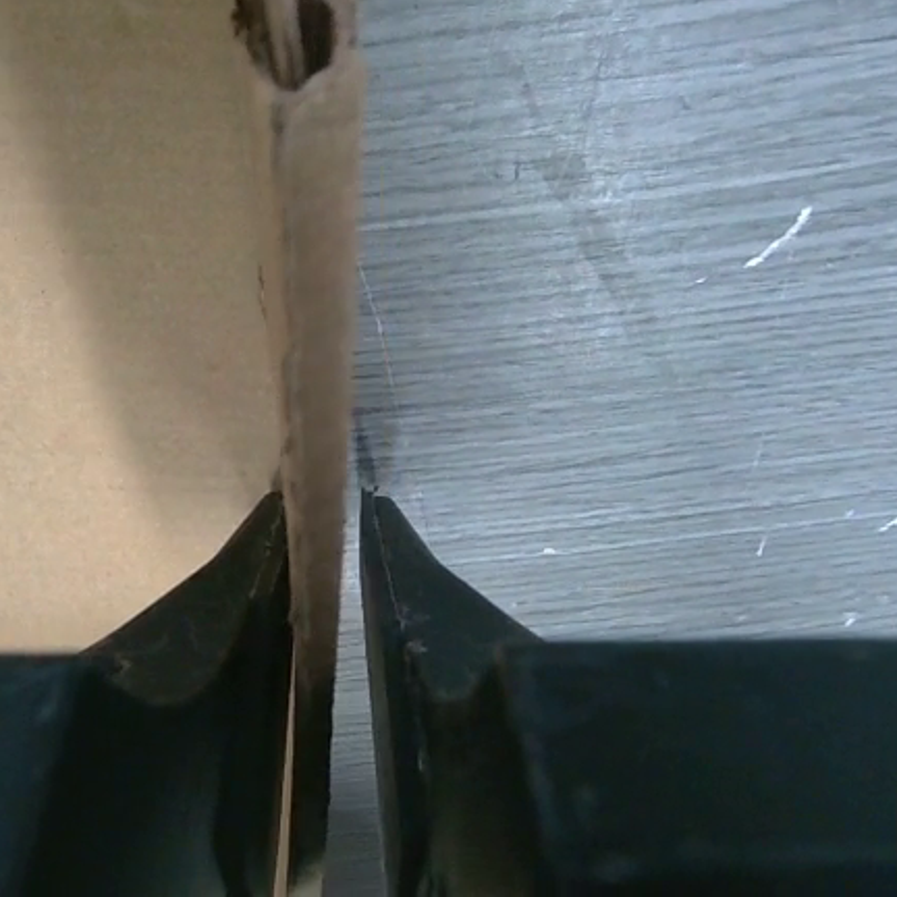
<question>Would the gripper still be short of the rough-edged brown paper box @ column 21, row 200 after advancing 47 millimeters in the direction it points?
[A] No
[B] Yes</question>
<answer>[A]</answer>
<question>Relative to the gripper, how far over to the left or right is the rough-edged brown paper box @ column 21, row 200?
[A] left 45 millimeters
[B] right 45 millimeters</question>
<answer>[A]</answer>
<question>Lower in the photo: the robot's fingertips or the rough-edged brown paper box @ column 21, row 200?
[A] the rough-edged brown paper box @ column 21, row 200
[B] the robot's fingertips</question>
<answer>[B]</answer>
